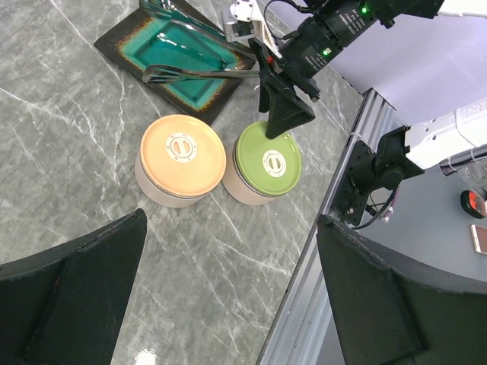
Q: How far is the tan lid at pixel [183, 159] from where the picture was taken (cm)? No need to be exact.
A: Close to 39 cm.
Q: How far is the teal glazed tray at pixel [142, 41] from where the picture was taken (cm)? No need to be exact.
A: Close to 48 cm.
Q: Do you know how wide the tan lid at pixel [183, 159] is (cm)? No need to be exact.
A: Best guess: 11 cm.
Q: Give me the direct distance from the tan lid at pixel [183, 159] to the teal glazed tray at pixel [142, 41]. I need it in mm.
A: I get 238 mm.
